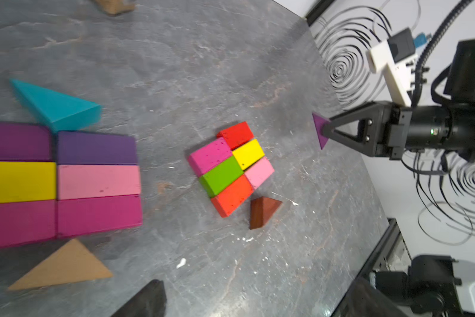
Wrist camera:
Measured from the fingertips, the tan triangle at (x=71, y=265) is 0.145 metres away.
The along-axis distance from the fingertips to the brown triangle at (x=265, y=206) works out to 0.172 metres.
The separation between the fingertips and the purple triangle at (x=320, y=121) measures 0.266 metres.
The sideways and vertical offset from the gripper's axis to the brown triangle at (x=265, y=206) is 0.013 metres right and 0.078 metres down.
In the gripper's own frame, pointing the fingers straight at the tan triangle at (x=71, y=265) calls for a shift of 0.135 metres left and 0.034 metres down.
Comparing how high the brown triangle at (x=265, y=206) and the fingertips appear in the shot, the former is higher.
